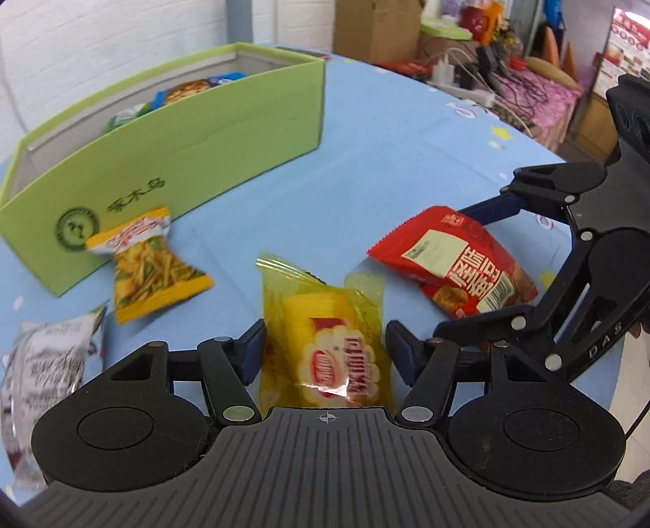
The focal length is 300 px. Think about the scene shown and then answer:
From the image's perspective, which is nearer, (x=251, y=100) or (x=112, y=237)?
(x=112, y=237)

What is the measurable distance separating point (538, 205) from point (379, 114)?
0.810 feet

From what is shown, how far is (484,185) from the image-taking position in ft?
0.90

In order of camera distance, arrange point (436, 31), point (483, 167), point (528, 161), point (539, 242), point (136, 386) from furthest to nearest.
point (436, 31), point (528, 161), point (483, 167), point (539, 242), point (136, 386)

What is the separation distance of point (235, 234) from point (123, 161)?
98 millimetres

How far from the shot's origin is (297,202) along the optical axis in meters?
0.24

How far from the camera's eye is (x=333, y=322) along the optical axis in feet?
0.40

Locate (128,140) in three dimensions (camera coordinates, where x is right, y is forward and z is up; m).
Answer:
(-0.129, 0.150, 0.072)

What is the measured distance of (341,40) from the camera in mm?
765

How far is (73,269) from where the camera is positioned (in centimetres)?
16.5

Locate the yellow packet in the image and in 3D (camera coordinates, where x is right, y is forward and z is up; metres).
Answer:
(325, 345), at (-0.002, 0.115, -0.036)

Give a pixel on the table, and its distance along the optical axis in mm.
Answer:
(406,163), 285 mm

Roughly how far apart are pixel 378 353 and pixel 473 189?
0.709 feet

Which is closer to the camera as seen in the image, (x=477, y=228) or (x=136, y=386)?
(x=136, y=386)

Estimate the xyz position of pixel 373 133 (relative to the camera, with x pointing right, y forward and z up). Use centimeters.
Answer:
(4.7, 32.1, 13.7)

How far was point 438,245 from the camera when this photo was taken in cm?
18.2

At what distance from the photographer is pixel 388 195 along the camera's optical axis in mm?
249

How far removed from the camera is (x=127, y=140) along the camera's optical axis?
150mm

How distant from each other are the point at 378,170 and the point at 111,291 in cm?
24.8
